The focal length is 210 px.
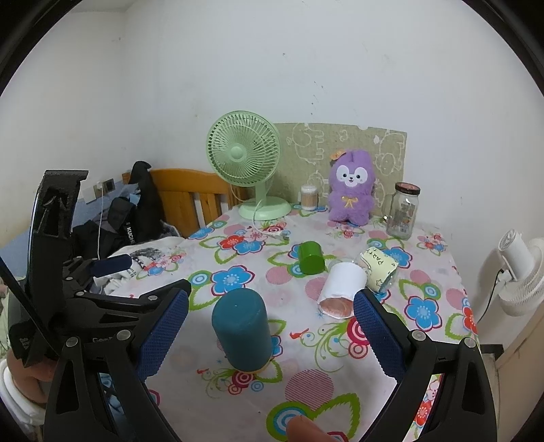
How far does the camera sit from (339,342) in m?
0.26

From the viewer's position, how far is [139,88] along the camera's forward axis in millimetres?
801

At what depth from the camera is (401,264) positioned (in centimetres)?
40.0

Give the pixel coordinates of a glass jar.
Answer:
(403, 211)

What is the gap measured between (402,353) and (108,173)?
1612mm

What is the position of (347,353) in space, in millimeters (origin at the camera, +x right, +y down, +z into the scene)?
(107, 168, 242)

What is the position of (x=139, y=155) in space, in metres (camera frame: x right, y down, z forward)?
(-0.792, -0.465, 1.021)

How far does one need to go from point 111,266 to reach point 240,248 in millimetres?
341

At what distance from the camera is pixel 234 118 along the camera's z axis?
489mm

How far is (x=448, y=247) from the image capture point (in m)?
0.43

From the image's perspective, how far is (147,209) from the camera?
2.995 ft

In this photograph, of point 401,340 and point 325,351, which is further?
point 325,351

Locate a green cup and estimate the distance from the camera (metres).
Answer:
[311, 257], 0.383 metres

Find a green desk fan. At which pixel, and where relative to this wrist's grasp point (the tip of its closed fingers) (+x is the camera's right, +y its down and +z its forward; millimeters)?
(245, 160), offset (-67, -224, 391)

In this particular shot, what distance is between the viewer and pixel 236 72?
1.971ft

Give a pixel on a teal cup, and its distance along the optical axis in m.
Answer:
(242, 332), 0.181 m

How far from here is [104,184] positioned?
1036 millimetres

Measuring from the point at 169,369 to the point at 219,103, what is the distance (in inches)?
32.93

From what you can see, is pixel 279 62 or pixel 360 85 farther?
pixel 279 62

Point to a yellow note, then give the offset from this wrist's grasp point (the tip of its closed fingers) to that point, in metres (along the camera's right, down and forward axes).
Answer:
(379, 265), offset (0.183, 0.020, 0.188)

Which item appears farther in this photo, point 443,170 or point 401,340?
point 443,170

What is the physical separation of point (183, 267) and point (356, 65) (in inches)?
29.15

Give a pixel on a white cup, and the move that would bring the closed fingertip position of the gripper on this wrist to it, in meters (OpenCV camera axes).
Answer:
(342, 287), offset (0.101, 0.043, 0.151)
